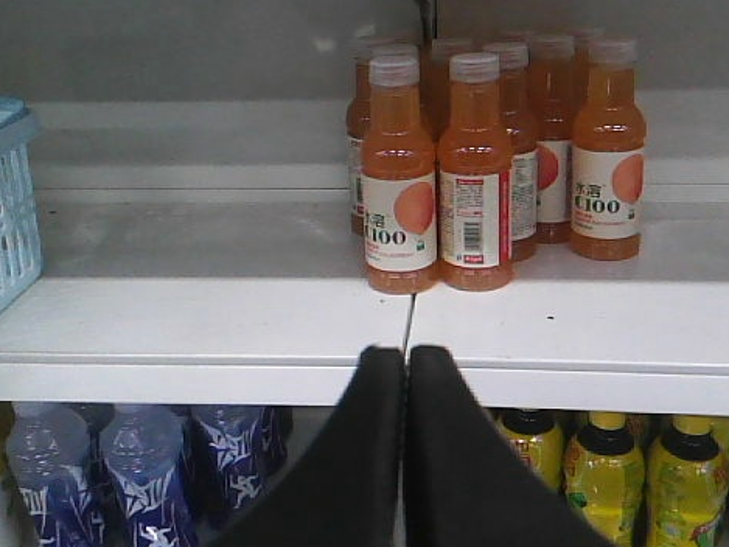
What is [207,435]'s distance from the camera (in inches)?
31.06

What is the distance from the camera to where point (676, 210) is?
0.797 m

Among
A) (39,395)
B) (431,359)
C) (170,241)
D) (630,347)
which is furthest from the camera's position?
(170,241)

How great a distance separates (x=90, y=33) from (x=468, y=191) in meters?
0.491

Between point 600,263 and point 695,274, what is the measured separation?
0.264 ft

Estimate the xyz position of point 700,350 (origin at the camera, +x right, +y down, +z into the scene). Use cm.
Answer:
(24.2, 5.6, 55.3)

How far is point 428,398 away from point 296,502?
0.088 feet

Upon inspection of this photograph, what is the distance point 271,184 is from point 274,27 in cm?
17.8

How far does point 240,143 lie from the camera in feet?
2.882

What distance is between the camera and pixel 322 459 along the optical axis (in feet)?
0.280

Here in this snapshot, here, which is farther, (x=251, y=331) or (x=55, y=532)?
(x=55, y=532)

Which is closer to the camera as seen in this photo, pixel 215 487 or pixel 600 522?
pixel 600 522

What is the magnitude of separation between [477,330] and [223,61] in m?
0.443

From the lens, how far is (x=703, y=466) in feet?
2.086

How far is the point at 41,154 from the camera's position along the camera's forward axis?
91.6 centimetres

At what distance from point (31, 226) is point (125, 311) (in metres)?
0.127

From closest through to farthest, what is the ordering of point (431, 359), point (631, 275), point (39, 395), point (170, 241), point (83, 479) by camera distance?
point (431, 359) < point (39, 395) < point (631, 275) < point (83, 479) < point (170, 241)

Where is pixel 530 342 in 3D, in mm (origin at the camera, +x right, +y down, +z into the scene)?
(125, 52, 578)

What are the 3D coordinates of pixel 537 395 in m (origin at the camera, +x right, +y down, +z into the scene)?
(0.123, 0.087, 0.555)

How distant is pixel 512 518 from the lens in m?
0.074

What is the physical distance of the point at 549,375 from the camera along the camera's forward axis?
54.8cm

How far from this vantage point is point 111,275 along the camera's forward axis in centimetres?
73.4

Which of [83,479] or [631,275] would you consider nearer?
[631,275]
